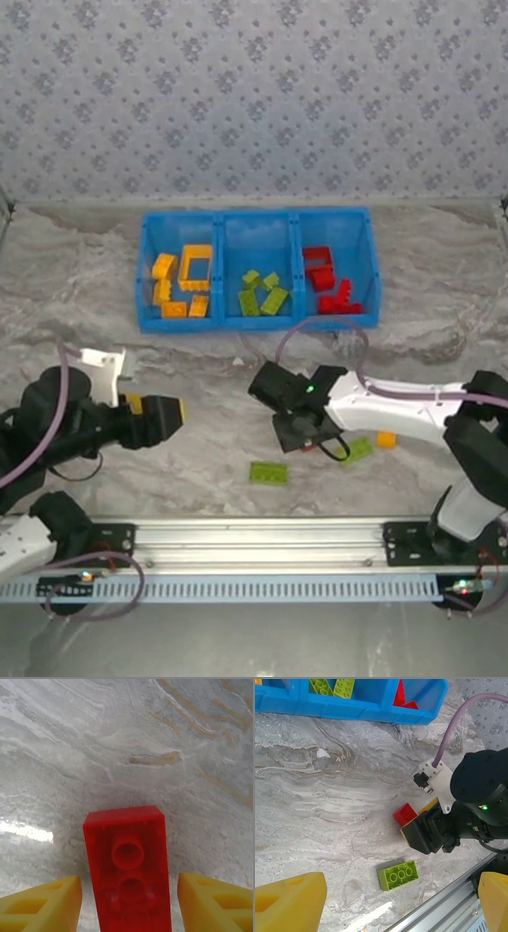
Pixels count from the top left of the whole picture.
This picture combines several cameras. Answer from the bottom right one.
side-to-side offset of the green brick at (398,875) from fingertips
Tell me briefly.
About 0.5 centimeters to the left, I think.
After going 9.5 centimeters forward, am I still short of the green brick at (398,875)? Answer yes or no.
Yes
